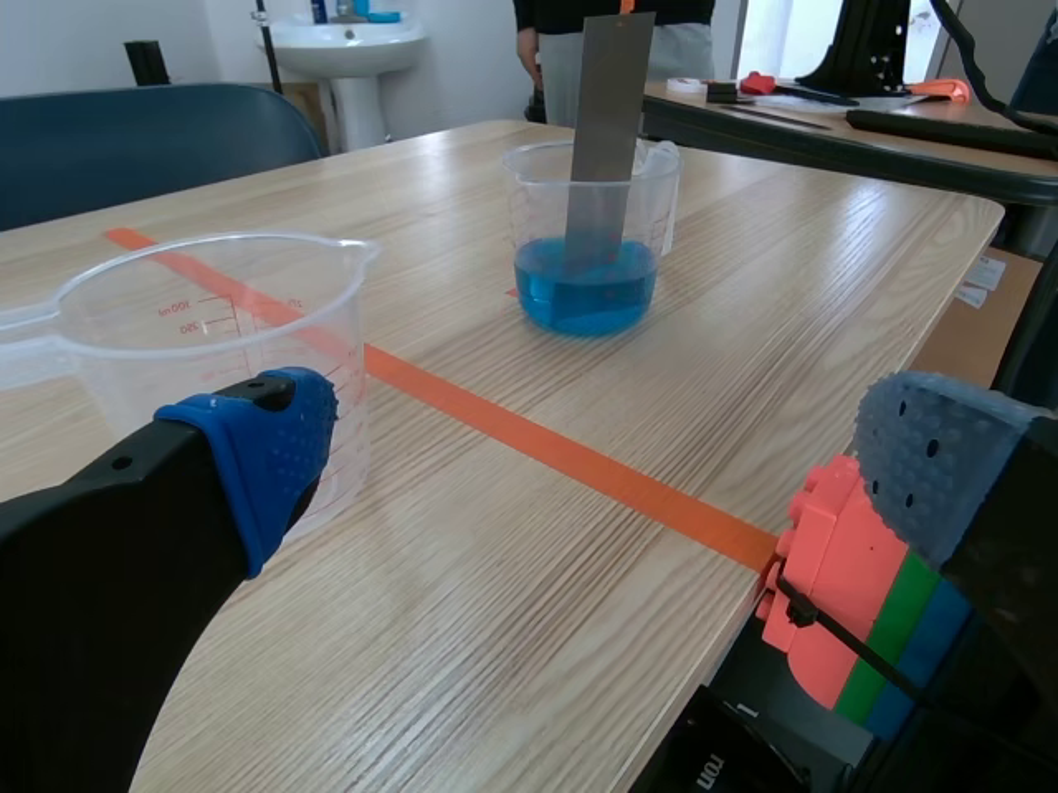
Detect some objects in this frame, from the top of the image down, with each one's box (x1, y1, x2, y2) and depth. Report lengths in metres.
- gray metal strip: [565, 13, 655, 276]; 0.331 m
- white sink: [271, 15, 427, 150]; 1.832 m
- dark blue chair: [0, 84, 322, 231]; 0.559 m
- clear plastic measuring cup: [503, 142, 681, 335]; 0.322 m
- orange tape strip: [106, 228, 777, 572]; 0.235 m
- clear plastic measuring cup: [0, 233, 379, 534]; 0.219 m
- cardboard box: [908, 248, 1041, 388]; 0.647 m

